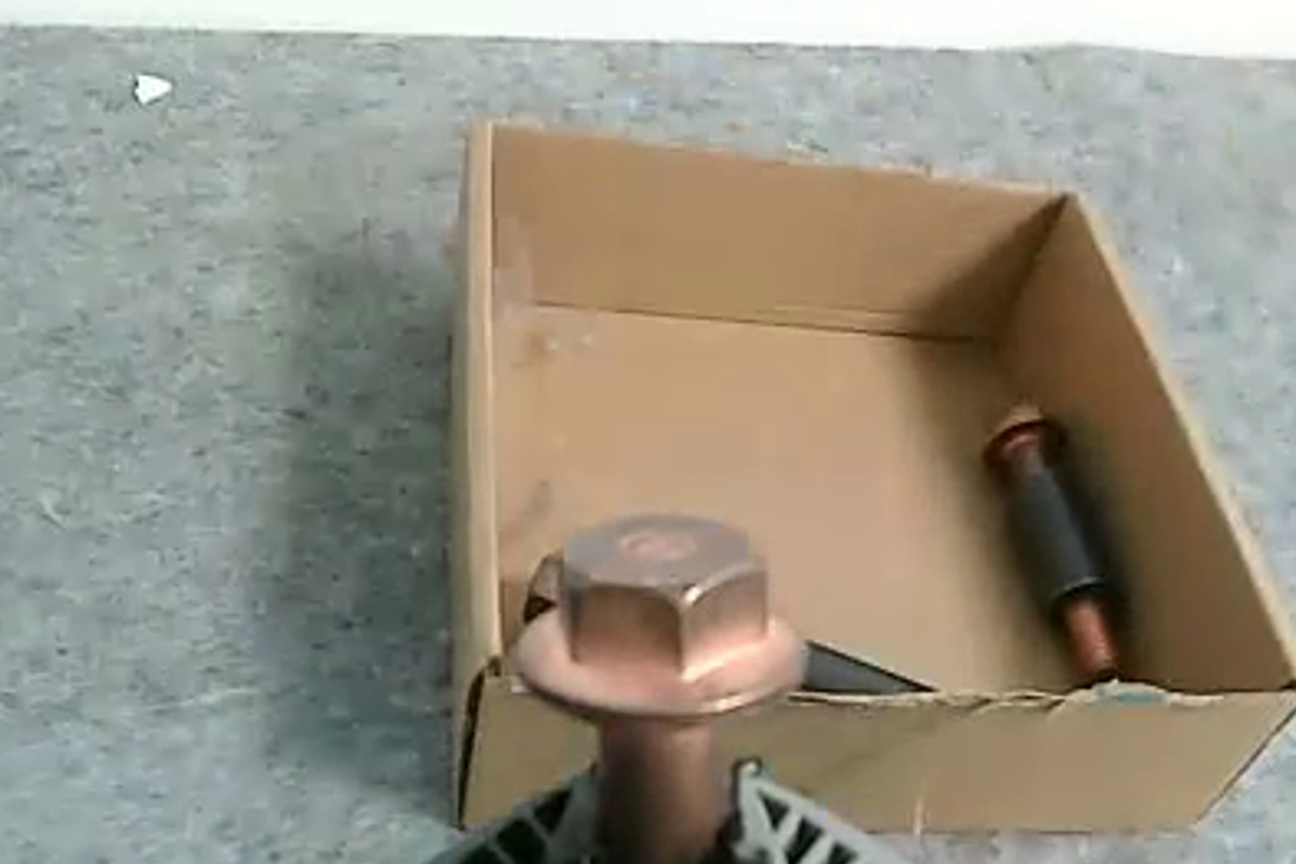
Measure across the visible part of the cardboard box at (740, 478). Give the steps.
True span ≈ 15.5 cm
Edges: (455, 474), (1220, 486)
Span in the image = sqrt((1220 - 455)^2 + (486 - 474)^2) = 765 px
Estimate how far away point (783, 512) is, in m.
0.347
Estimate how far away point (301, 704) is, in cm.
28.6
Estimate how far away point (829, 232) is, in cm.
36.9
